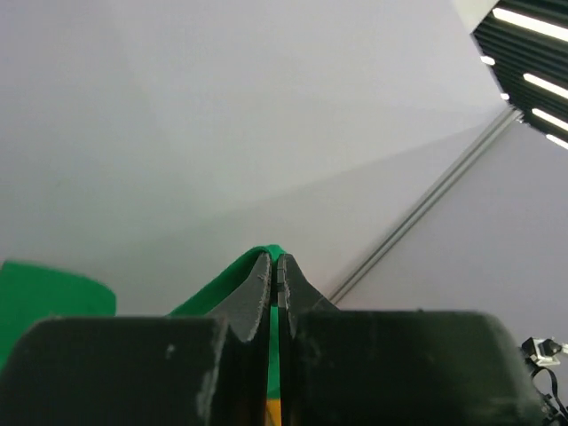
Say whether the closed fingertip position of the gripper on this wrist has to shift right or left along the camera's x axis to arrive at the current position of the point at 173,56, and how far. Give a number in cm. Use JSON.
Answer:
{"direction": "left", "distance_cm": 13.7}

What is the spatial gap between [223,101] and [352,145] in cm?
29.0

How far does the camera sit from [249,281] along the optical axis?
0.347 ft

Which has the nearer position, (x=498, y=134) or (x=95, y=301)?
(x=95, y=301)

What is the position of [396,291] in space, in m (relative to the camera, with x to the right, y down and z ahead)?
(0.308, 0.212, 0.962)

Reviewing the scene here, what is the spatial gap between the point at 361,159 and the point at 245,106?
30.0cm

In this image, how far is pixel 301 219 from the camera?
769mm

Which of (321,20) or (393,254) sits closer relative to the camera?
(321,20)

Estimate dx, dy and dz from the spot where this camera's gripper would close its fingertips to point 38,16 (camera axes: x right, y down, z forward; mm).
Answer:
(-248, -221, 203)

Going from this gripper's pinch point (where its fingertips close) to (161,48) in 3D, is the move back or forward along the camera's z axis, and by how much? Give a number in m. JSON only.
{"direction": "forward", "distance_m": 0.274}

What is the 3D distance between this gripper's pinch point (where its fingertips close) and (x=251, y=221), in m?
0.556

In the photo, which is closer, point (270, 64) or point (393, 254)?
point (270, 64)

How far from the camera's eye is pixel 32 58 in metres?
0.372

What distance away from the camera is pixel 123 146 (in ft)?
1.585

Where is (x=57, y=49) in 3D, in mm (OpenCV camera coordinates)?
(-249, -181, 377)

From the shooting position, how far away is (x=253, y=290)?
0.320 feet

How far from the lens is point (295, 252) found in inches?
33.06

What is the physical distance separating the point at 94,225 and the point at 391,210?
0.686 m

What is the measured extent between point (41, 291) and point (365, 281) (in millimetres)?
795

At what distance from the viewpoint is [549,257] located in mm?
739

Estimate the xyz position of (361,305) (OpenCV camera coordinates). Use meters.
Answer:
(0.227, 0.268, 1.028)

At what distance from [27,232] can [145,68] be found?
11.51 inches

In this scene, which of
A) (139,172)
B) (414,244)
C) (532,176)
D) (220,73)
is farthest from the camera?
(414,244)

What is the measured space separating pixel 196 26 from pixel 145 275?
447 mm

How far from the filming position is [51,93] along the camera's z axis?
40.1 cm

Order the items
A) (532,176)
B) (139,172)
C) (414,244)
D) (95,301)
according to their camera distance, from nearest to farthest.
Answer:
(139,172), (95,301), (532,176), (414,244)

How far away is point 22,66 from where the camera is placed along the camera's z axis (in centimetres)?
37.3
